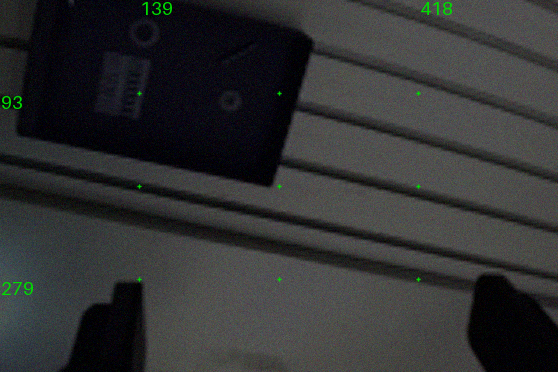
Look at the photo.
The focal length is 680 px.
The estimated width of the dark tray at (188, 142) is 13.2 cm.
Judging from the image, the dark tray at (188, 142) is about 21.0 cm long.
